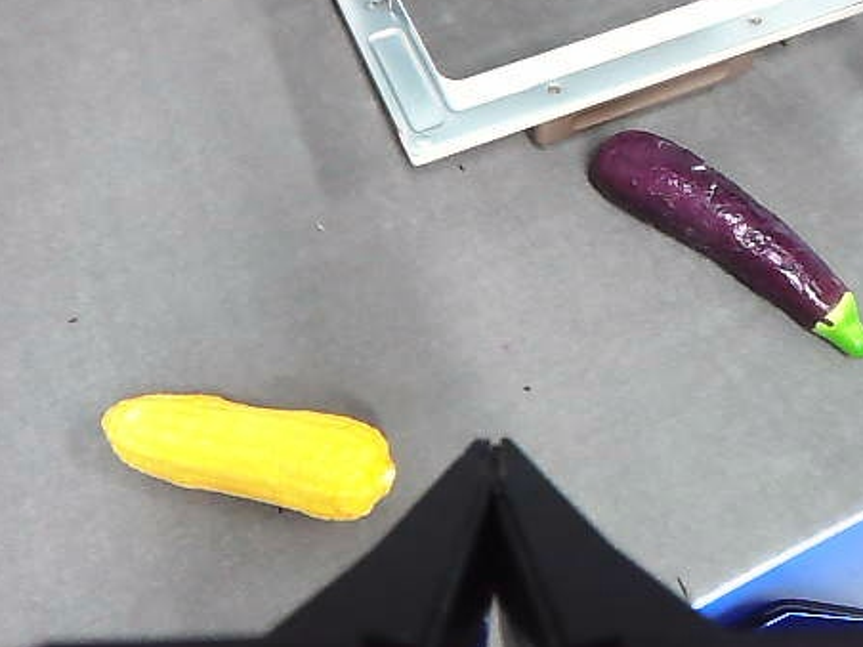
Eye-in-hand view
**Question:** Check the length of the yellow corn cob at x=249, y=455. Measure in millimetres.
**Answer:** 133

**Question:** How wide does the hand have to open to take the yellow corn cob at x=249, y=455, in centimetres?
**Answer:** 4.1

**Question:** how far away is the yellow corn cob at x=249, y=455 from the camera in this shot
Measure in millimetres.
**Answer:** 374

